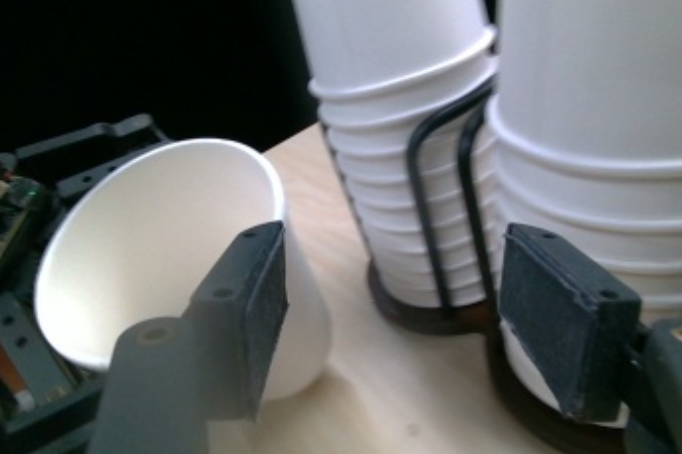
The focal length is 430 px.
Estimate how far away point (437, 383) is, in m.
0.222
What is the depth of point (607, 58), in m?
0.098
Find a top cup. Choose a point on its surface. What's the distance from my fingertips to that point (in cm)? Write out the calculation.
Where the fingertips would meet: at (390, 252), depth ≈ 11.2 cm
Top cup: at (379, 34), depth ≈ 16.4 cm
Forward = object depth − fingertip depth = 16.4 − 11.2 = 5.2 cm
Right of the fingertips ≈ 0.0 cm
Down from the fingertips ≈ -8.0 cm
Total distance = √(forward² + right² + down²) = √(5.2² + 0.0² + (-8.0)²) = 9.5 cm
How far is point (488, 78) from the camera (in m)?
0.183
